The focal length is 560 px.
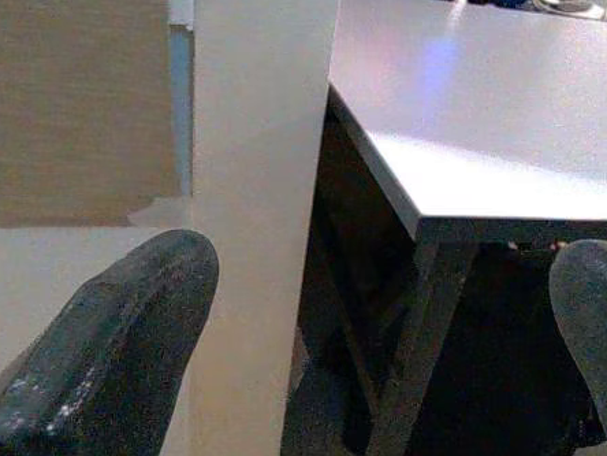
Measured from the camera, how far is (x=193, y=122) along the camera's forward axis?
1.149 feet

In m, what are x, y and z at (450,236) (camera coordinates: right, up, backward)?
(0.090, -0.005, -0.333)

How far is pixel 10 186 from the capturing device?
352 mm

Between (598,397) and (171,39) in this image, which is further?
(171,39)

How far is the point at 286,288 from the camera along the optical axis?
1.495ft

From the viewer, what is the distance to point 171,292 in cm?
8.5

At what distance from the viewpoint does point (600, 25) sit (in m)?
0.870

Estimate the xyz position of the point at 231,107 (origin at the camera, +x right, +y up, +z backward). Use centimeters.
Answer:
(-4.5, 7.6, -35.0)

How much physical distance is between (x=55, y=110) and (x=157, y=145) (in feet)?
0.200

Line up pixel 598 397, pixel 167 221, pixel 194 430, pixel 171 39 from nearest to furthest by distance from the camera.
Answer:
pixel 598 397
pixel 171 39
pixel 167 221
pixel 194 430

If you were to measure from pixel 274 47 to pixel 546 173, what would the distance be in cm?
21.2

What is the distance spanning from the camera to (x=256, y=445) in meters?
0.586

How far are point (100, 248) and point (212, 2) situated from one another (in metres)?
0.191

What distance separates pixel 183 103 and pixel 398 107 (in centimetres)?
19.2

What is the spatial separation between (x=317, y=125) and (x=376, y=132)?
0.202 feet

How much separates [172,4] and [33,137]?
0.377ft

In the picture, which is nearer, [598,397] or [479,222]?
[598,397]

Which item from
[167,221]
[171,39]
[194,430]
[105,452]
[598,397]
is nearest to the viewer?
[105,452]

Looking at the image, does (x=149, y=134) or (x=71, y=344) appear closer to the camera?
(x=71, y=344)

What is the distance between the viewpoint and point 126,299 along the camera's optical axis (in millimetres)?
75

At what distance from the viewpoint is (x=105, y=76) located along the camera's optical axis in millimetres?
321

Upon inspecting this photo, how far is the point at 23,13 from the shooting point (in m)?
0.293

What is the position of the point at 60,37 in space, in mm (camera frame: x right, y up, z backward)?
(-131, 103, -303)
